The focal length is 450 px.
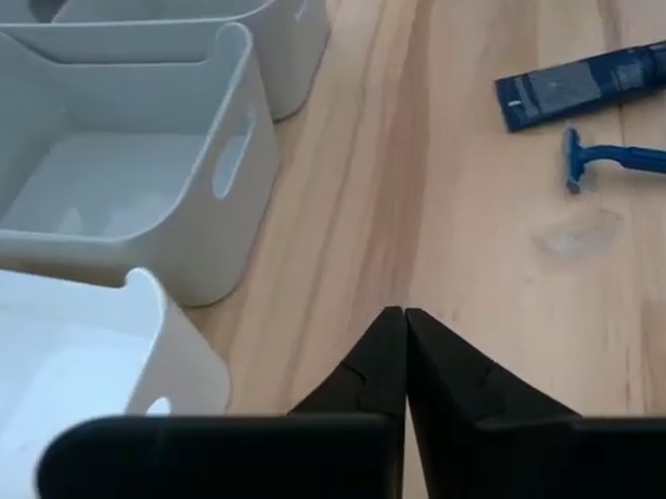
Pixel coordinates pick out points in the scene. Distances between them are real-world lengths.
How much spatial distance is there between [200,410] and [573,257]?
7.52 inches

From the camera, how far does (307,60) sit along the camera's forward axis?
30.8 centimetres

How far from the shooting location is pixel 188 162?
303mm

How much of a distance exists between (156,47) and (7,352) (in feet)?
0.615

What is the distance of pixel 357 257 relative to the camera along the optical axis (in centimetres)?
24.5

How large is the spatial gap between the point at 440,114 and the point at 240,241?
0.152 meters

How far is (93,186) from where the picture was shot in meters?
0.309

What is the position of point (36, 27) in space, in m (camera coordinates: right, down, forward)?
(-0.171, -0.129, 0.272)

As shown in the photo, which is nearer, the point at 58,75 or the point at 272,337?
the point at 272,337

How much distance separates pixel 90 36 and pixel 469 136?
231mm

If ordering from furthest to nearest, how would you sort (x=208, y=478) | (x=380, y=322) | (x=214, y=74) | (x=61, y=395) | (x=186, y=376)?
(x=214, y=74) > (x=61, y=395) > (x=186, y=376) > (x=380, y=322) > (x=208, y=478)

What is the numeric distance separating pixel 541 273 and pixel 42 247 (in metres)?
0.226

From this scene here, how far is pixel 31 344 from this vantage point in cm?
25.2

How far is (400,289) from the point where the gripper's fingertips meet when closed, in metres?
0.124

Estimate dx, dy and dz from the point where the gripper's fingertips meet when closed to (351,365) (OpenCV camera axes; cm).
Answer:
(-1.5, -0.1, -3.4)

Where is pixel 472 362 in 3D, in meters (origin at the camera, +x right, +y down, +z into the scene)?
(0.023, 0.019, 0.074)

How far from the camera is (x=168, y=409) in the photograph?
16.4cm

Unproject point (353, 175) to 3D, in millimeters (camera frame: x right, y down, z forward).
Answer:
(13, -45, 276)

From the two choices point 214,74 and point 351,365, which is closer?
point 351,365

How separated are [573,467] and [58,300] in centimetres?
24.0

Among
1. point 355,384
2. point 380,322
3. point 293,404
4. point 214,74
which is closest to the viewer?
point 355,384

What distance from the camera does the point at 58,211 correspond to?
303 mm

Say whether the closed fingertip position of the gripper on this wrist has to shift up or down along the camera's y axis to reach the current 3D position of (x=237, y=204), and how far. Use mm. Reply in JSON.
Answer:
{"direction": "up", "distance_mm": 43}

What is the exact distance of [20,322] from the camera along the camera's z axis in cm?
26.0

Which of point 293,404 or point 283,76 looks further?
point 283,76

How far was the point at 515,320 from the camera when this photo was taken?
8.28 inches

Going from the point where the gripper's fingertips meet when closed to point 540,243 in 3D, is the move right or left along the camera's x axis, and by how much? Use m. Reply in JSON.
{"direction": "right", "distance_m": 0.091}
